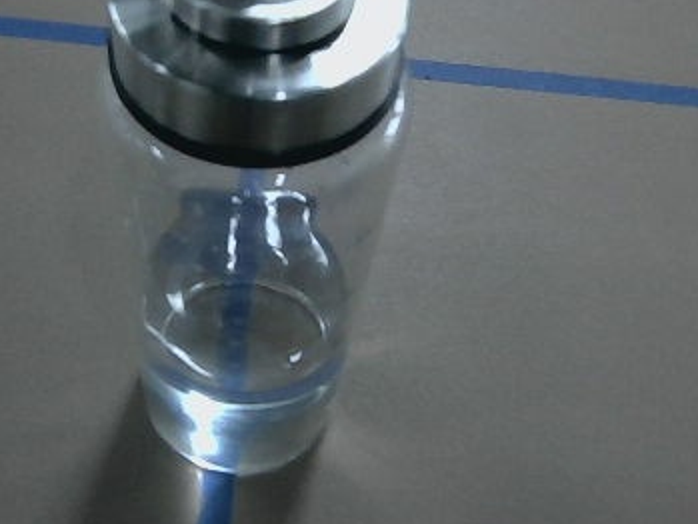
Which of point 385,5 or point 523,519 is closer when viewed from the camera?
point 385,5

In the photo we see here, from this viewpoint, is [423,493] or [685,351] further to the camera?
[685,351]

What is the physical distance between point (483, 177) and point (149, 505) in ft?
0.576

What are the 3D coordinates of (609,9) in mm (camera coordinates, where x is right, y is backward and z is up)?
(117, -420, 114)

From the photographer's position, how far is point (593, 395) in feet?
1.080

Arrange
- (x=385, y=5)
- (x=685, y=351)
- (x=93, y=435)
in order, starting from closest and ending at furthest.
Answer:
(x=385, y=5) < (x=93, y=435) < (x=685, y=351)

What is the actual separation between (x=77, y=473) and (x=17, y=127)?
0.438 feet

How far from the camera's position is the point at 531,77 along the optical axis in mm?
393

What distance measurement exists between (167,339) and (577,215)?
18.5 centimetres

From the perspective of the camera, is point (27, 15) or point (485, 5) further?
point (485, 5)

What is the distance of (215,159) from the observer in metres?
0.184

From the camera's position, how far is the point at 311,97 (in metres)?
0.174

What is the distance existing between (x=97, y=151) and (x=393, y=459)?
6.09 inches

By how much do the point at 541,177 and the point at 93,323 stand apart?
181 mm

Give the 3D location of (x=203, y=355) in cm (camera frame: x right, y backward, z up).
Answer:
(-3.9, -24.7, -2.5)

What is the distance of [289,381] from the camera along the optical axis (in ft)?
0.865

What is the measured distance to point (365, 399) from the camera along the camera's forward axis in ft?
1.027

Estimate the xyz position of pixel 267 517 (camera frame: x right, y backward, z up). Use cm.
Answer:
(-2.6, -28.9, -7.9)

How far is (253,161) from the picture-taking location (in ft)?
0.606

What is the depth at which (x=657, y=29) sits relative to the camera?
42.0cm

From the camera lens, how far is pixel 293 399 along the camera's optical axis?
10.70 inches

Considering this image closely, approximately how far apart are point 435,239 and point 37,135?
154mm

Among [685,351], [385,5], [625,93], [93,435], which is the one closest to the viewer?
[385,5]
